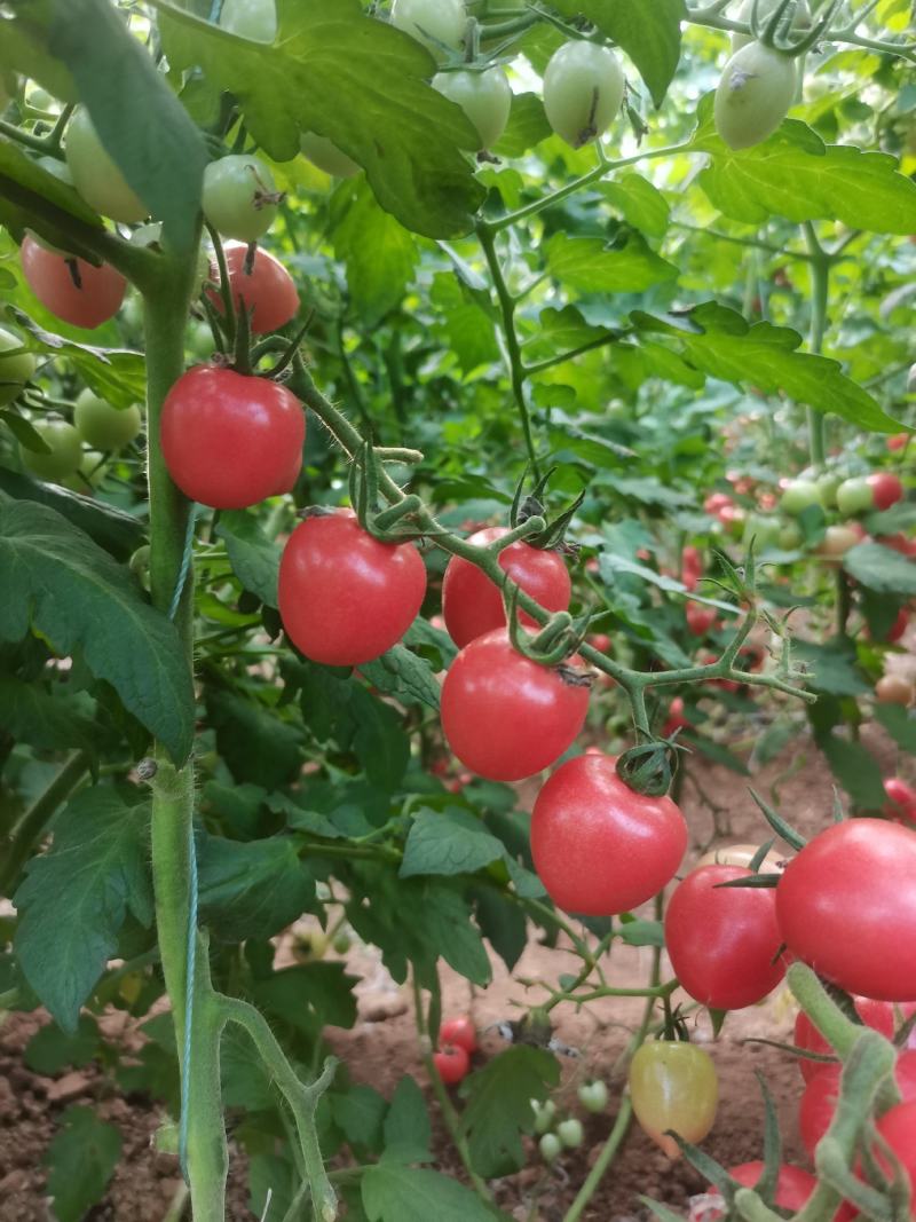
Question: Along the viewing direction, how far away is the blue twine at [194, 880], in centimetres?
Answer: 35.0 centimetres

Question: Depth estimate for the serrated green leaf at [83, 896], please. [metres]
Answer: 0.352 metres

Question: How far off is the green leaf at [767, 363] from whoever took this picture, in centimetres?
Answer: 44.3 centimetres

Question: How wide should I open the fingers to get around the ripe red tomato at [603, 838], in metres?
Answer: 0.033 metres

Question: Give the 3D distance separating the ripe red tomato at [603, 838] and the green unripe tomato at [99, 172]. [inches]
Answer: 7.1 inches

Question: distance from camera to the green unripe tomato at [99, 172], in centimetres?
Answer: 31.8 centimetres

